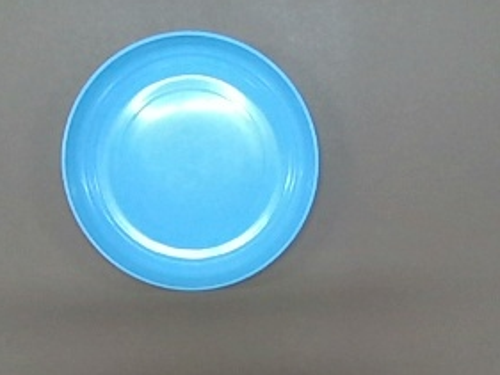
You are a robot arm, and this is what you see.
Q: The blue plate at x=191, y=153 — how wide is it in reality? Report lengths in inches.
A: 7.7
